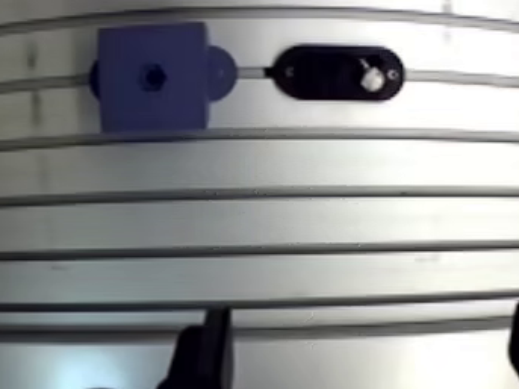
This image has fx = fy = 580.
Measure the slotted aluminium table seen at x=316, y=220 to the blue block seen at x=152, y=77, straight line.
19 cm.
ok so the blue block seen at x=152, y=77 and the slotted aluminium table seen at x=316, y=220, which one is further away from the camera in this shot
The slotted aluminium table.
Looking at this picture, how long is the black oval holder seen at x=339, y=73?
11 cm.
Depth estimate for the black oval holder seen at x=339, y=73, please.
44 cm.
